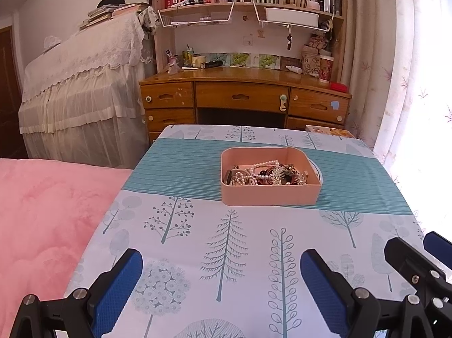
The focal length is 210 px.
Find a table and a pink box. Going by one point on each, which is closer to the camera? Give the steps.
Table: pixel (261, 314), depth ≈ 22.0 cm
Pink box: pixel (271, 195), depth ≈ 34.7 cm
Depths: 22.0 < 34.7
Answer: table
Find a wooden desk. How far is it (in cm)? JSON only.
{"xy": [244, 96], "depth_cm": 101.0}
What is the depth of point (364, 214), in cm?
33.7
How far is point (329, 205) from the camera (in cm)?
36.0
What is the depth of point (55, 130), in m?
1.18
